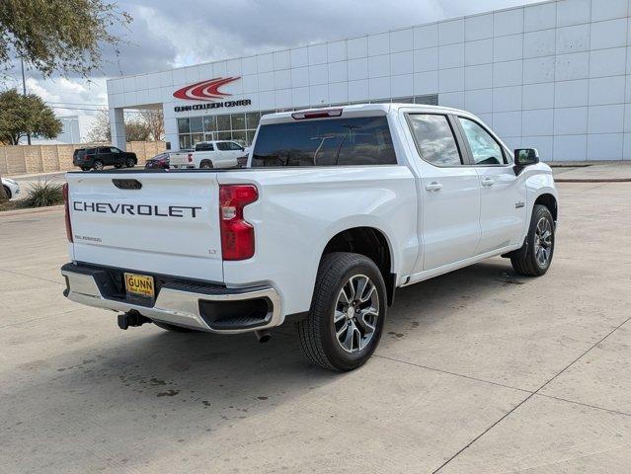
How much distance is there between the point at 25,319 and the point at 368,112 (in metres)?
4.03

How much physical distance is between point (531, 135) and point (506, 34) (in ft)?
17.0

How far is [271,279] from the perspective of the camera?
360 cm

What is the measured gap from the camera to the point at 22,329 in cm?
566

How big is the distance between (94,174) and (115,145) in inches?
1917

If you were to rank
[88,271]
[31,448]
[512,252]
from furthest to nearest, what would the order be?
[512,252] → [88,271] → [31,448]

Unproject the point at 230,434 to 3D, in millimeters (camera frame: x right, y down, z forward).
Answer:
(-501, 1168, 3451)

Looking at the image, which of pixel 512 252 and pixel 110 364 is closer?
pixel 110 364

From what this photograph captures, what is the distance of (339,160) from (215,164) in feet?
86.6

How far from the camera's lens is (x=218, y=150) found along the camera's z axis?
1236 inches

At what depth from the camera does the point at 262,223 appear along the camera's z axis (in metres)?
3.52

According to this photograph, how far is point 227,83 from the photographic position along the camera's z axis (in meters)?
40.4

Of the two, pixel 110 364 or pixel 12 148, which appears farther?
pixel 12 148

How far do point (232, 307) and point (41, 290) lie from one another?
182 inches

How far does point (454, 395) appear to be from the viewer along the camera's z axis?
3.83m

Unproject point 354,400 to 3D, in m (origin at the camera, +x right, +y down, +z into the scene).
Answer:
(0.26, 1.07, 3.84)

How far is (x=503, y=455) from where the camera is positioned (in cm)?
309

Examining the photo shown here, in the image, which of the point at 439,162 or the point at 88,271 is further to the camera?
the point at 439,162

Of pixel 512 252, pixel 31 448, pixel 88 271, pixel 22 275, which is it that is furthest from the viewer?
pixel 22 275

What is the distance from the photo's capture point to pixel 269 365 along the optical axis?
4.54m

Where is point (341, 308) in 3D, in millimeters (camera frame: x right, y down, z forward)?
(185, 517, 4227)

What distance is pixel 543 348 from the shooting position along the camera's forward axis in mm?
4590

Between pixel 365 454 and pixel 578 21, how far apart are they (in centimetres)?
2889
